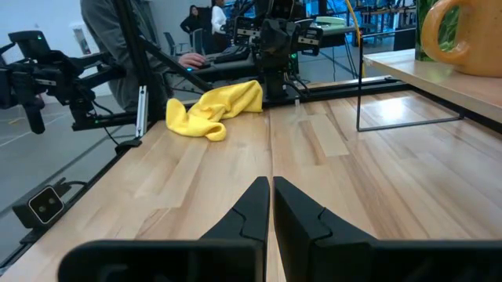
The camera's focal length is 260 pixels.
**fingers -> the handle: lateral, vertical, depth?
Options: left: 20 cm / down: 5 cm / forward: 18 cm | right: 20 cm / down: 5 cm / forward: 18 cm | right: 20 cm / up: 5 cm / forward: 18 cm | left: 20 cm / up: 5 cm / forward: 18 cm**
right: 20 cm / up: 5 cm / forward: 18 cm

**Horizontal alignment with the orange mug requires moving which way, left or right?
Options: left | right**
right

